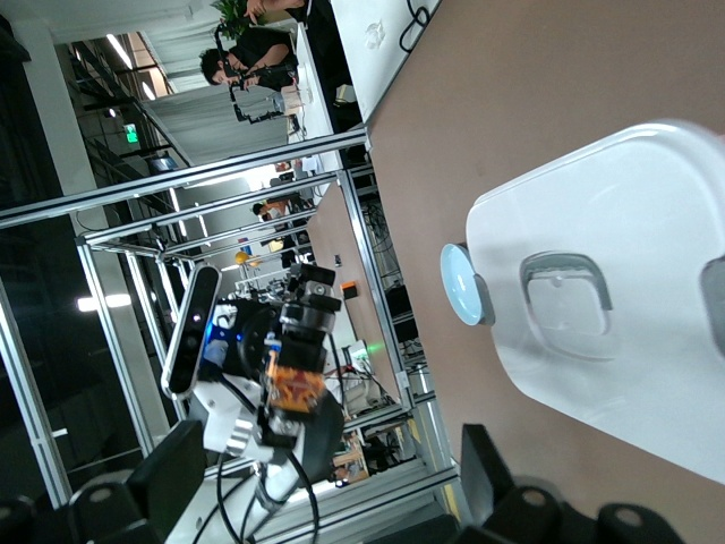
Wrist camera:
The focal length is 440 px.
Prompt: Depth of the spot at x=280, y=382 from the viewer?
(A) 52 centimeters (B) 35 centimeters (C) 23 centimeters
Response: B

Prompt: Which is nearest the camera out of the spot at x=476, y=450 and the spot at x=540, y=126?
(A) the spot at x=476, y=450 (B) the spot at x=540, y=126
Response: A

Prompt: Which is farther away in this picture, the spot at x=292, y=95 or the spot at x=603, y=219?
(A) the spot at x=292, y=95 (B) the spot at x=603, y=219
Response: A

